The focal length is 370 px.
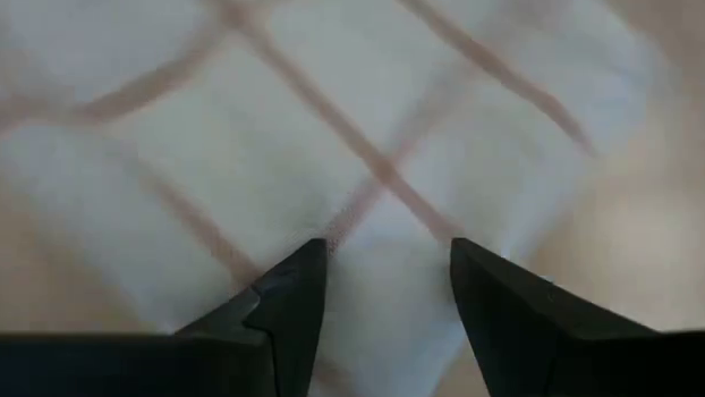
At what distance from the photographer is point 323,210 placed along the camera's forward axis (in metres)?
0.11

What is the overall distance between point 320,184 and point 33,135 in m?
0.08

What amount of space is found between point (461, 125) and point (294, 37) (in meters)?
0.07

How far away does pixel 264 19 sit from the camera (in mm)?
117

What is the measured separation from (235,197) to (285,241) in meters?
0.02

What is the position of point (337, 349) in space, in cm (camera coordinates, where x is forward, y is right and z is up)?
(10.4, -0.4, -4.3)

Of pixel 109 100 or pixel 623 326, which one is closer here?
pixel 623 326

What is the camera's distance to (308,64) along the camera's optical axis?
0.12m

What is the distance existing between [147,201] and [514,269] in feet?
0.32

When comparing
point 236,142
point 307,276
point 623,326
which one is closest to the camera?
point 623,326

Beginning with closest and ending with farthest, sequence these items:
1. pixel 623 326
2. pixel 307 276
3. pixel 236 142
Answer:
pixel 623 326 < pixel 307 276 < pixel 236 142

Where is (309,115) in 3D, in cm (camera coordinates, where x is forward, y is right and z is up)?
(11.8, -1.4, 2.7)

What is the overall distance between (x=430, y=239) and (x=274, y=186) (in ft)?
0.17

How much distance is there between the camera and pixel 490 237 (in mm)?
125

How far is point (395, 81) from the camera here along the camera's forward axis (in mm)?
128

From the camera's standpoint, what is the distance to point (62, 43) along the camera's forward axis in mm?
98

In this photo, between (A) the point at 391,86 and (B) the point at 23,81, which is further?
(A) the point at 391,86

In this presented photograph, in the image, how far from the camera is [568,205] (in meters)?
0.14

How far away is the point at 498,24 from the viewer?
143 mm

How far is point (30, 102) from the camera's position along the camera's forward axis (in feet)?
0.31

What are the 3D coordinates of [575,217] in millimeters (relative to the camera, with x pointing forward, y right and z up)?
(138, 84, -7)

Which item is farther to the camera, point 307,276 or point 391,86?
point 391,86

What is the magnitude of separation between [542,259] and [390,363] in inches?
2.64
